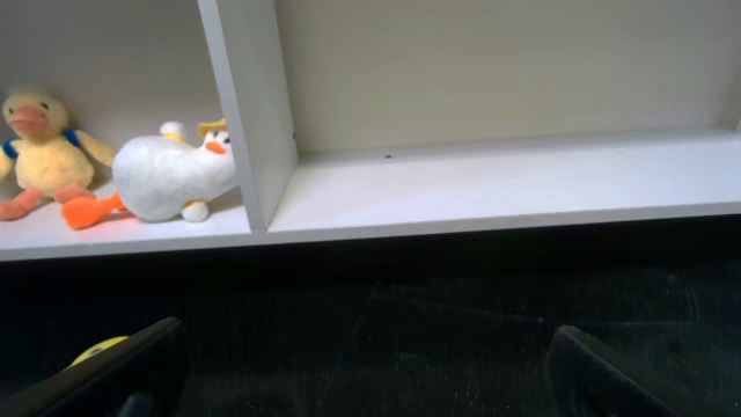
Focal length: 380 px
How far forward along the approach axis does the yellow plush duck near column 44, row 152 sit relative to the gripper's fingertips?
I'd say 28.4 cm.
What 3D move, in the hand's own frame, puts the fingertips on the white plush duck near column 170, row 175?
Move 16.9 cm left, 4.8 cm down and 21.5 cm forward.
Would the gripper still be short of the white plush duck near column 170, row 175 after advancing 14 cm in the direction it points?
Yes
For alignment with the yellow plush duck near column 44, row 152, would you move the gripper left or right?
Left, that's it.
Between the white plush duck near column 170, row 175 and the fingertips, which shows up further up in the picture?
The white plush duck near column 170, row 175 is further up in the picture.
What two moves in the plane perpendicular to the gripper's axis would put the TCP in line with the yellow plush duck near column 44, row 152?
Go 33.3 cm left and 5.3 cm down.
